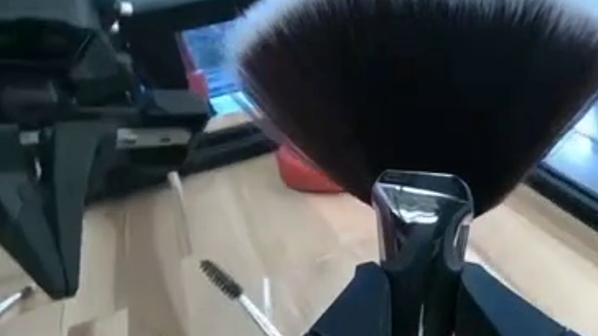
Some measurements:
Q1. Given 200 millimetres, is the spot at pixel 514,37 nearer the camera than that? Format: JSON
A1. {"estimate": true}

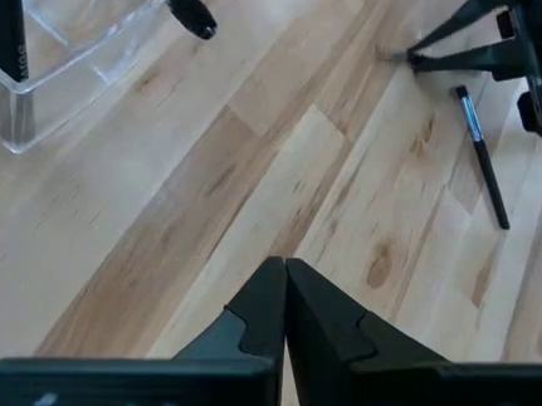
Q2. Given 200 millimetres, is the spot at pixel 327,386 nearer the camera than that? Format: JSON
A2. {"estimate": true}

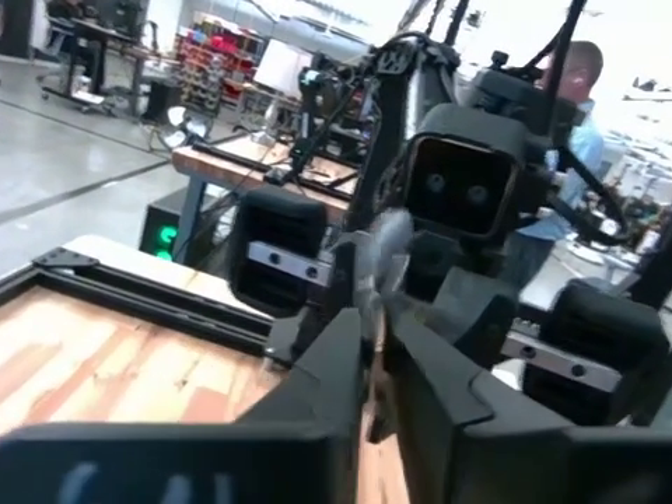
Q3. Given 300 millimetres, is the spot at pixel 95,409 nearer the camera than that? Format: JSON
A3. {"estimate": false}

